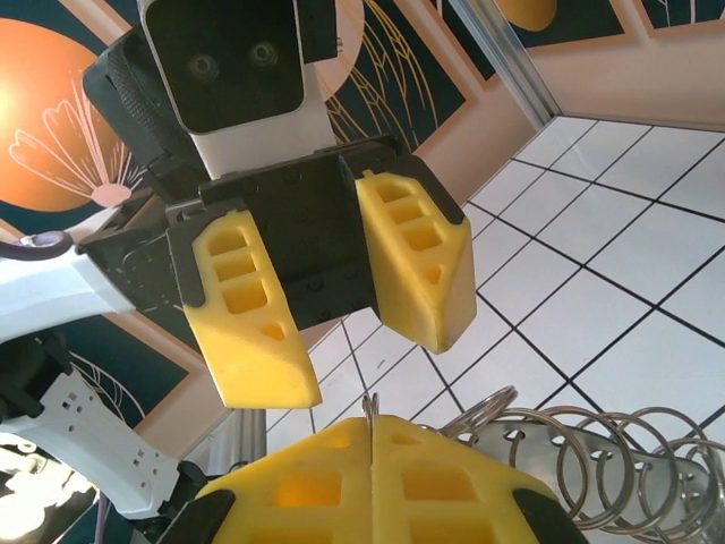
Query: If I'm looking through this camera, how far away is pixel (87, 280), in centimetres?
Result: It's 27.5 centimetres away.
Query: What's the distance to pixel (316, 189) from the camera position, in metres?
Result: About 0.167 metres from the camera.
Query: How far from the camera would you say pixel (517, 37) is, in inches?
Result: Around 27.6 inches.
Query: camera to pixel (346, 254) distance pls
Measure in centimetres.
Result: Close to 18.3 centimetres.
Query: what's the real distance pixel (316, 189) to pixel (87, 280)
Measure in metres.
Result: Approximately 0.191 metres.
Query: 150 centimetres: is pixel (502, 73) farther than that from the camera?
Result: No.
